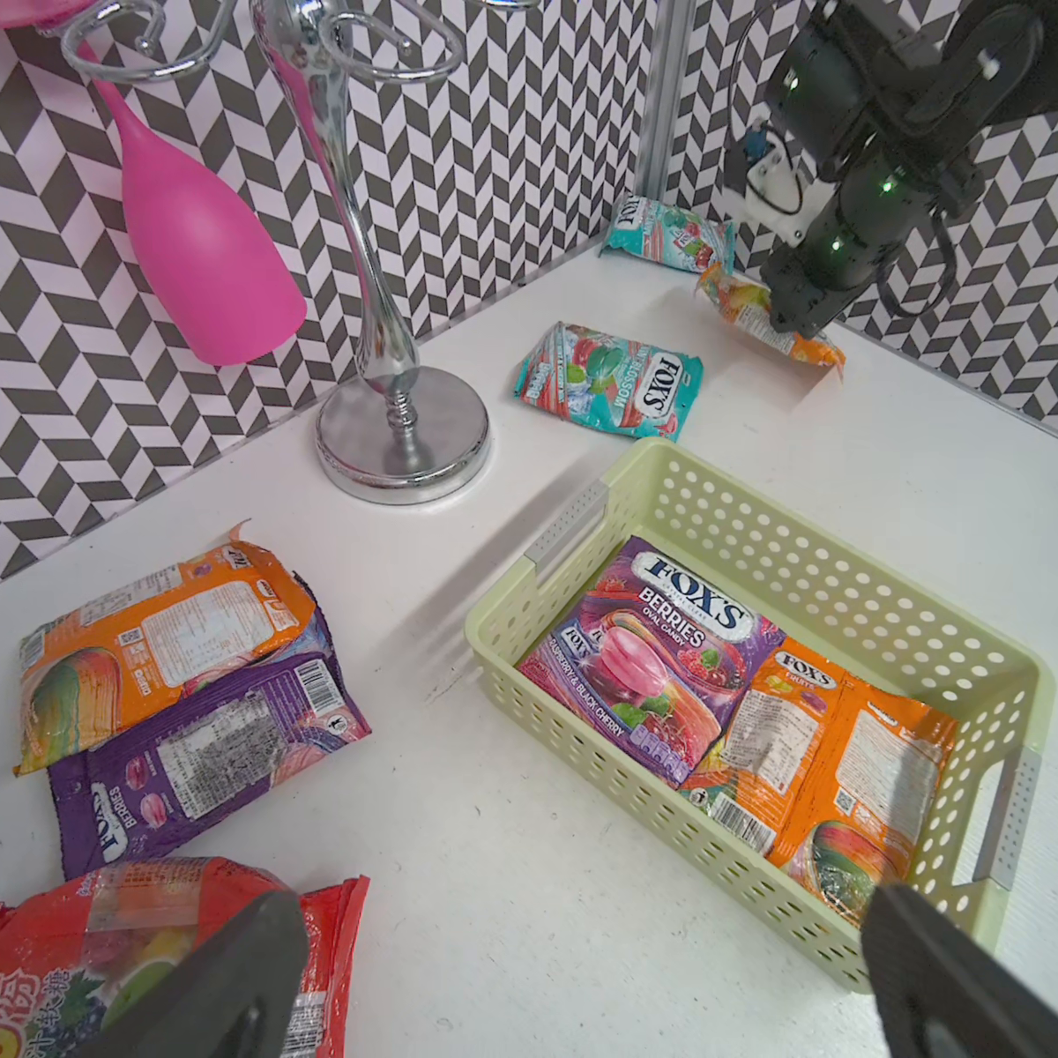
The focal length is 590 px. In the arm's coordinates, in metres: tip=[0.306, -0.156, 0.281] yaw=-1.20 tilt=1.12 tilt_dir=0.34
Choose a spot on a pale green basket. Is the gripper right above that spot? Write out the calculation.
Pale green basket: at (843, 604)
Where the gripper would land: (528, 1003)
Gap right in the image: about 0.209 m
Gap up in the image: about 0.207 m
Image right, in the arm's axes = (cos(yaw), sin(yaw)) = (cos(-1.20), sin(-1.20)) = (0.362, -0.932)
Image up, in the arm's axes = (-sin(yaw), cos(yaw)) = (0.932, 0.362)
Move = gap right * image right + gap up * image up = 0.209 * (0.362, -0.932) + 0.207 * (0.932, 0.362) = (0.269, -0.120) m
Target = tip + move = (0.306, -0.156) + (0.269, -0.120) = (0.575, -0.276) m
Distance to move = sqrt(0.269^2 + (-0.120)^2) = 0.295 m
Lined up (within 0.02 m)? 0.295 >= 0.02, so no
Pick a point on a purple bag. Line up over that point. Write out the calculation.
Purple bag: at (202, 758)
Where the gripper would land: (528, 1003)
Gap right in the image: about -0.193 m
Gap up in the image: about 0.108 m
Image right, in the arm's axes = (cos(yaw), sin(yaw)) = (cos(-1.20), sin(-1.20)) = (0.362, -0.932)
Image up, in the arm's axes = (-sin(yaw), cos(yaw)) = (0.932, 0.362)
Move = gap right * image right + gap up * image up = -0.193 * (0.362, -0.932) + 0.108 * (0.932, 0.362) = (0.031, 0.219) m
Target = tip + move = (0.306, -0.156) + (0.031, 0.219) = (0.337, 0.063) m
Distance to move = sqrt(0.031^2 + 0.219^2) = 0.221 m
Lined up before the move (within 0.02 m)? 0.221 >= 0.02, so no
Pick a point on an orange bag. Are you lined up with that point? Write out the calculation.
Orange bag: at (167, 633)
Where the gripper would land: (528, 1003)
Gap right in the image: about -0.224 m
Gap up in the image: about 0.171 m
Image right, in the arm's axes = (cos(yaw), sin(yaw)) = (cos(-1.20), sin(-1.20)) = (0.362, -0.932)
Image up, in the arm's axes = (-sin(yaw), cos(yaw)) = (0.932, 0.362)
Move = gap right * image right + gap up * image up = -0.224 * (0.362, -0.932) + 0.171 * (0.932, 0.362) = (0.078, 0.271) m
Target = tip + move = (0.306, -0.156) + (0.078, 0.271) = (0.384, 0.115) m
Distance to move = sqrt(0.078^2 + 0.271^2) = 0.282 m
Lined up (within 0.02 m)? 0.282 >= 0.02, so no
